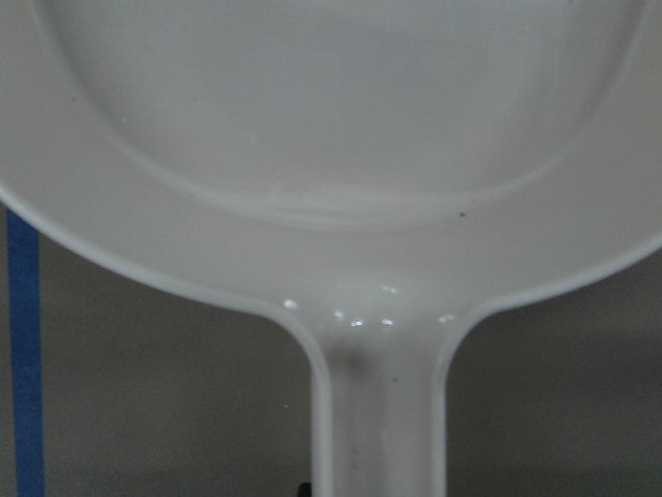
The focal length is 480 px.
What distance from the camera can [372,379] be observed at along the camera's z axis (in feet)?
0.40

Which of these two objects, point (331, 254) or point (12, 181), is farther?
point (331, 254)

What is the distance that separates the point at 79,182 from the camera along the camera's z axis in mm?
121

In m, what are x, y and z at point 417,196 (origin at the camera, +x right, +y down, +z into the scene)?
(0.029, -0.019, 0.164)

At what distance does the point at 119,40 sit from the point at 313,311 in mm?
103

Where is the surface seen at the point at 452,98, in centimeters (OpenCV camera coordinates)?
(4.1, -5.1, 16.2)

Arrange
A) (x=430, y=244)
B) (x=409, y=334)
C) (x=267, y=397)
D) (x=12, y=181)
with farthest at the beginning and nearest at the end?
(x=267, y=397) > (x=430, y=244) > (x=409, y=334) > (x=12, y=181)

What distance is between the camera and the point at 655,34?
6.00 inches

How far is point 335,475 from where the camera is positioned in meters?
0.12

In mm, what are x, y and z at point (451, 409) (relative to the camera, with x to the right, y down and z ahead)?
(48, 64, 194)

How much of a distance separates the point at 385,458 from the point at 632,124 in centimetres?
12.3

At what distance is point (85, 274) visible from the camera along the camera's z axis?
0.17 meters

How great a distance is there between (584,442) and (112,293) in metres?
0.20

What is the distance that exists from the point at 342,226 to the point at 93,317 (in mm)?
95

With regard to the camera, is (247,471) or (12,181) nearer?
(12,181)

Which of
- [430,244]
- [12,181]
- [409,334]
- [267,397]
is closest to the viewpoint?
[12,181]

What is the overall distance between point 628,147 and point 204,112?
0.13 metres

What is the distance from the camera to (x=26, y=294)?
0.17 meters

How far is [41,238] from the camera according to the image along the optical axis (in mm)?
162

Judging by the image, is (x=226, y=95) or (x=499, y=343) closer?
(x=226, y=95)

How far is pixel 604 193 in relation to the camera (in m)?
0.14

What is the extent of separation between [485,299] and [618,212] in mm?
46

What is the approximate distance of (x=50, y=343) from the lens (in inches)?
6.76
